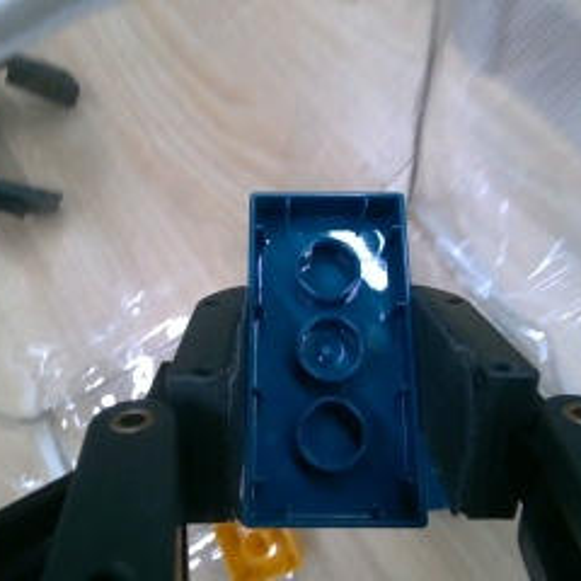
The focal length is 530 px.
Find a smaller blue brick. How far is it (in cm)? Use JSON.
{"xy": [332, 429], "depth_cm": 9.2}
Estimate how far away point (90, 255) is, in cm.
31.3
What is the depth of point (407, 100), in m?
0.309
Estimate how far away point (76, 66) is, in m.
0.358
